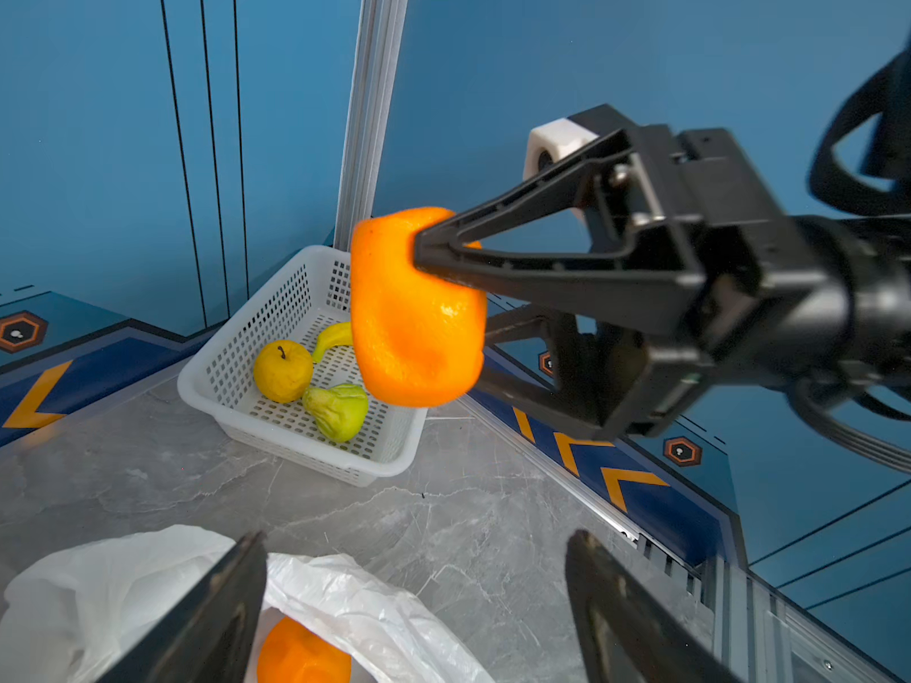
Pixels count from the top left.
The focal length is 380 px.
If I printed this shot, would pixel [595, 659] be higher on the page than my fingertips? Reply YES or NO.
NO.
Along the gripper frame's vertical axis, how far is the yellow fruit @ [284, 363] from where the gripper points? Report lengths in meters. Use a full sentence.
For the arm to point straight at the yellow fruit @ [284, 363], its up/down shift in the gripper's own frame is 0.165m down.
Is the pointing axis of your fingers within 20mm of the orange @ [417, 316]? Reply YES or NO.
NO
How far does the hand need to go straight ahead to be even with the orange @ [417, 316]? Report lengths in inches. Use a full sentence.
The approach-axis offset between the TCP and the orange @ [417, 316] is 2.1in.
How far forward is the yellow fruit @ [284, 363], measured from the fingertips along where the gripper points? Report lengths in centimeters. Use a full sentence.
The along-axis distance from the fingertips to the yellow fruit @ [284, 363] works out to 36.7cm.
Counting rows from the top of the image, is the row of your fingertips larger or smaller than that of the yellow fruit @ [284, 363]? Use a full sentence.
The row number is larger for the fingertips.
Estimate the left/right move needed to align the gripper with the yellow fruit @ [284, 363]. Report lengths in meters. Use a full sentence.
The left/right displacement of the yellow fruit @ [284, 363] relative to the tool tip is 0.167m to the left.
